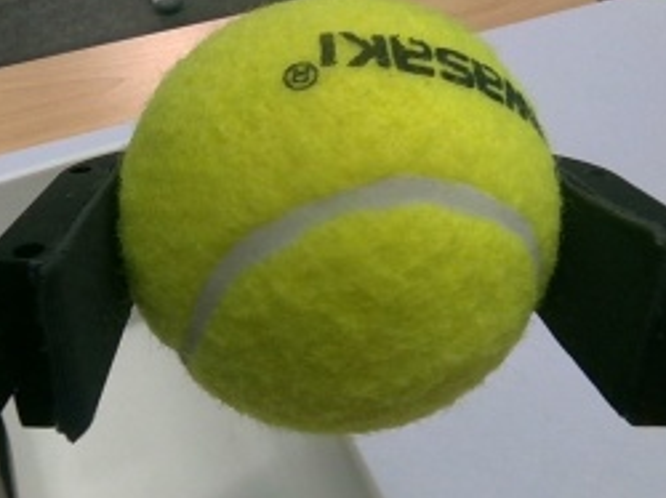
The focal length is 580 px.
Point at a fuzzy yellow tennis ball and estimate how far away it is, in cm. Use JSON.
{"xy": [342, 187], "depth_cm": 7.1}
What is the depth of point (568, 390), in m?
0.254
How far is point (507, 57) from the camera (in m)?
0.385
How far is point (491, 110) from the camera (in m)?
0.078
